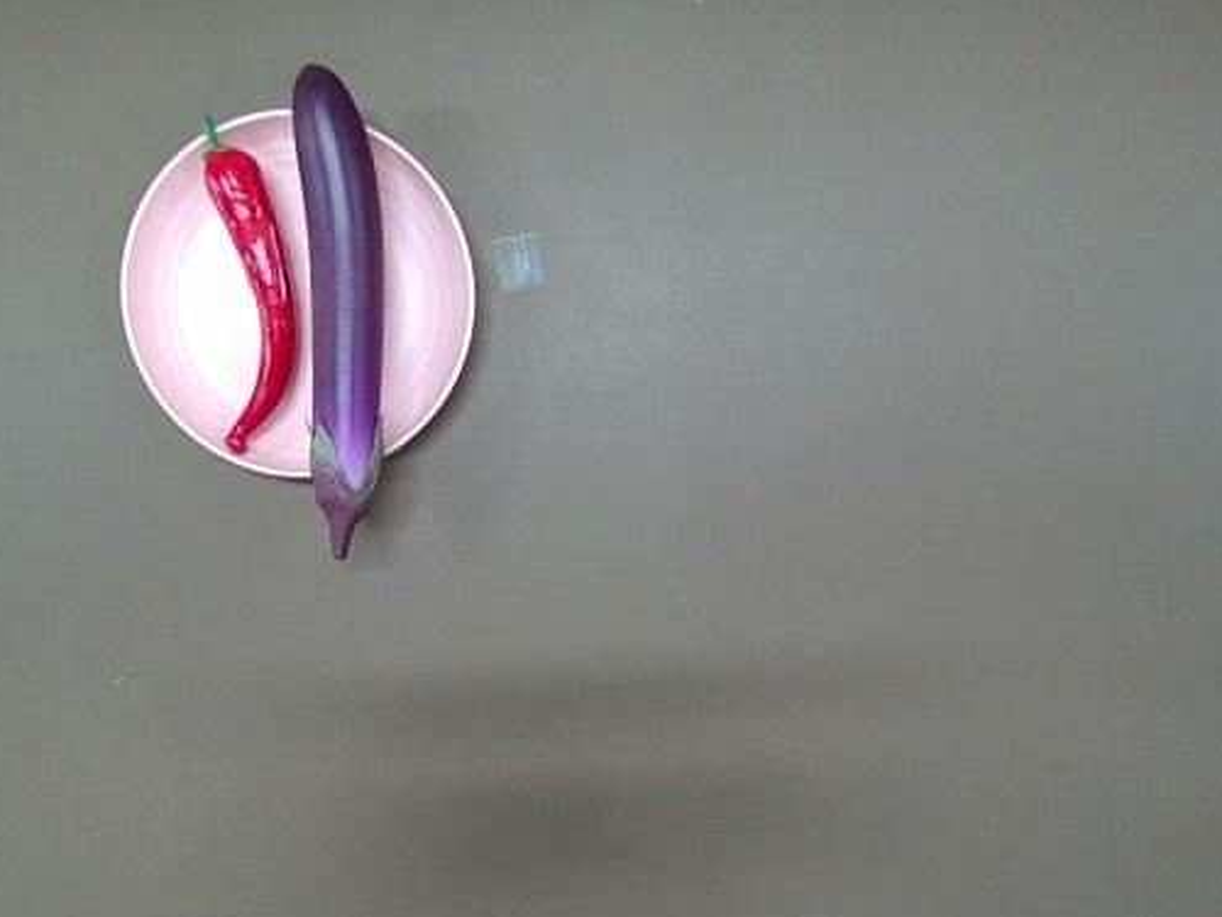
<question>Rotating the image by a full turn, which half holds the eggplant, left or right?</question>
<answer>Left.</answer>
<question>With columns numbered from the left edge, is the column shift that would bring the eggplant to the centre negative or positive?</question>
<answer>Positive.</answer>
